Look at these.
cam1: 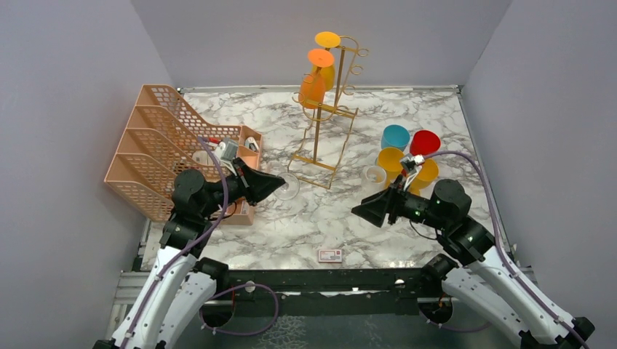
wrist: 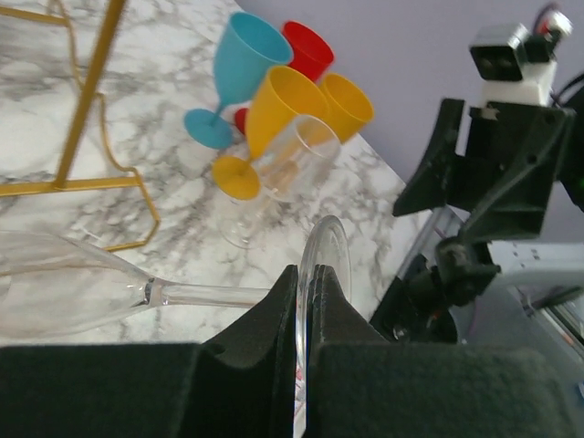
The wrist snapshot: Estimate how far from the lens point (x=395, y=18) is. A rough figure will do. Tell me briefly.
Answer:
Close to 73 cm.
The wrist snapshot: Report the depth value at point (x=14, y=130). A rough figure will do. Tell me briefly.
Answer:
Looks like 43 cm.
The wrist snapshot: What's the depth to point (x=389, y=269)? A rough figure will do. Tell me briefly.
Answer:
About 64 cm.
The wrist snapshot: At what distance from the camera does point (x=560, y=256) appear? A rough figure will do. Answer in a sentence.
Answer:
Its depth is about 52 cm.
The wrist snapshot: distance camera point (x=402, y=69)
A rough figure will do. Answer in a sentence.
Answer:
Its depth is about 76 cm.
